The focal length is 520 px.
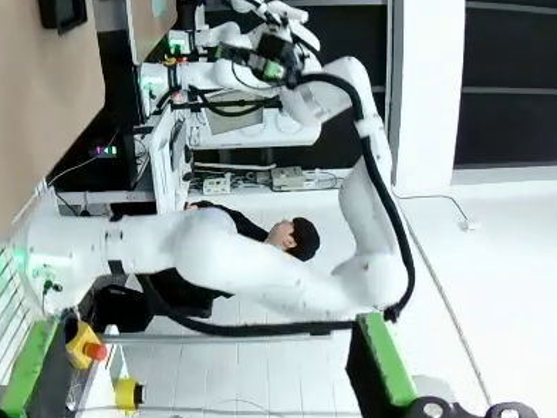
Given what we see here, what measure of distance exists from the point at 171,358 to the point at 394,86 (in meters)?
3.285

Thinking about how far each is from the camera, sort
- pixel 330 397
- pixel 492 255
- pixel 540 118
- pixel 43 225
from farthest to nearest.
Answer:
pixel 540 118 → pixel 492 255 → pixel 330 397 → pixel 43 225

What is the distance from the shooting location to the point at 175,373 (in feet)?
10.044

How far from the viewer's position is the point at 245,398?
2908 mm

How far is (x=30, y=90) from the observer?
2.032ft

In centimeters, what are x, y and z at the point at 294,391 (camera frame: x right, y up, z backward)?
(11.7, -109.3, -296.8)

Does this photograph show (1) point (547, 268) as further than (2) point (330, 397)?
Yes

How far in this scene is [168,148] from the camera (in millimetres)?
2177

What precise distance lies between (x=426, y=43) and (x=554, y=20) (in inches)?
64.62

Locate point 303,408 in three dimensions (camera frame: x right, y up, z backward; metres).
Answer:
(0.166, -1.157, -2.849)

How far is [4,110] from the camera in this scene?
547 mm

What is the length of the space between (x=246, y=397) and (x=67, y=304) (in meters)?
2.177

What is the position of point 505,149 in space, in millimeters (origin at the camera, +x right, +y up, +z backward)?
(2548, 625, -5373)

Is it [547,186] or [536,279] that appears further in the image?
[547,186]

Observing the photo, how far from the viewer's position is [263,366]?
10.318ft

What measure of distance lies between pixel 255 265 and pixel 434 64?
425.9 centimetres

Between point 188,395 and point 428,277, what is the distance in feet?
6.937

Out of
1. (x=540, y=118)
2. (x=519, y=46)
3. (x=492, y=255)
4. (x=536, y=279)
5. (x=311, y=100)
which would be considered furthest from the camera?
(x=540, y=118)

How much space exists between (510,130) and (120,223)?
5.276 m

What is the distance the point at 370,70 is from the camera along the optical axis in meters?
4.917

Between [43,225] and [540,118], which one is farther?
[540,118]

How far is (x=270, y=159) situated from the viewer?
5359 mm

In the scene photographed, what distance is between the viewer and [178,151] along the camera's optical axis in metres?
2.474
